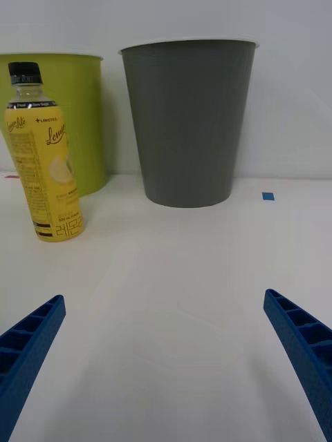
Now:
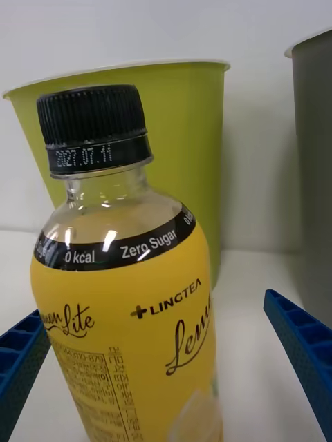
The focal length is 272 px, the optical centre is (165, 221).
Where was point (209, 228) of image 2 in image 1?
[93, 147]
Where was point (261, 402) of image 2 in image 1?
[108, 216]
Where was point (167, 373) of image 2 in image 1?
[47, 144]
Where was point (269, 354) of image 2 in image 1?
[119, 205]
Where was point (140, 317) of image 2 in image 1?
[37, 122]
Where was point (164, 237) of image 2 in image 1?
[45, 103]
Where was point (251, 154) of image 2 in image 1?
[125, 111]
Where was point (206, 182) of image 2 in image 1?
[88, 118]
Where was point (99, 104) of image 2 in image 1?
[26, 67]
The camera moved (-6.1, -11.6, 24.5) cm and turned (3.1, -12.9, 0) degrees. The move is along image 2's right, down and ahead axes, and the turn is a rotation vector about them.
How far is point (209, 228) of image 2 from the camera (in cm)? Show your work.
Match in image 1: (93, 147)
Lens distortion: small
Without the rotation = (93, 147) rotated by (-3.1, 12.9, 0) degrees = (156, 165)
Shift in y = 165 - 228 = -63 px
Pixels from centre = 165 - 221 = -56 px
Depth = (focal length * move down - pixels from centre * move ahead) / shift = (272 * (-11.6) - (-56) * 24.5) / (-63) = (-3155.2 - (-1372)) / (-63) = -1783.2 / (-63) = 28.3 cm
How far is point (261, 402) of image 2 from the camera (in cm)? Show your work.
Match in image 1: (108, 216)
Lens distortion: too large to triangulate
Estimated depth ~ 19.4 cm
